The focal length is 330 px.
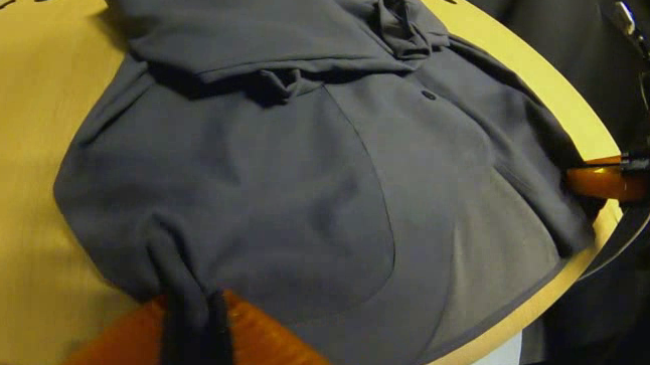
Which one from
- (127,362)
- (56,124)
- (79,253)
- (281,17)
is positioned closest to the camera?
(127,362)

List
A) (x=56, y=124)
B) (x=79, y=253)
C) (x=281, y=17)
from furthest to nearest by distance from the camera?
1. (x=281, y=17)
2. (x=56, y=124)
3. (x=79, y=253)

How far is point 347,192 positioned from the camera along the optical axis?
18.5 centimetres

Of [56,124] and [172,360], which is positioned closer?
[172,360]

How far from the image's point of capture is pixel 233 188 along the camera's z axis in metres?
0.168

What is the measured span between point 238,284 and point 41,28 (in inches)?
15.90

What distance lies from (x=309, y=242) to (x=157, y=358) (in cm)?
9.8

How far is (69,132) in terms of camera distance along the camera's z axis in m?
0.165

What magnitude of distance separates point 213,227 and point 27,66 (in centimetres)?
27.1

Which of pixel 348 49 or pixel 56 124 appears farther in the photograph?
pixel 348 49

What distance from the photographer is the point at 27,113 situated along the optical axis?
0.162 metres

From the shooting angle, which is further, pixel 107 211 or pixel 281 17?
pixel 281 17

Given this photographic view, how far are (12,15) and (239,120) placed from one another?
449 millimetres

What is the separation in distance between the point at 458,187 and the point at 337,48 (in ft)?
0.479

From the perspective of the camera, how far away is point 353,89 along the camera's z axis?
24.6 centimetres

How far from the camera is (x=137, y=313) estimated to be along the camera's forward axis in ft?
0.335

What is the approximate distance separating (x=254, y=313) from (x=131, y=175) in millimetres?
110

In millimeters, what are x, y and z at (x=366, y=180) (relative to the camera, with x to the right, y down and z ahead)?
(25, -1, 193)

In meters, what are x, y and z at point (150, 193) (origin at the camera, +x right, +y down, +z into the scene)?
(-0.090, 0.008, 0.150)

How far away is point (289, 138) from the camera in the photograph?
203mm

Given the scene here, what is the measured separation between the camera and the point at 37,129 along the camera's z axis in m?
0.157

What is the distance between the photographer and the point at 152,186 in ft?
0.502

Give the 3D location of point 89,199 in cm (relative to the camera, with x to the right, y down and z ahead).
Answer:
(-12.6, 1.3, 14.0)
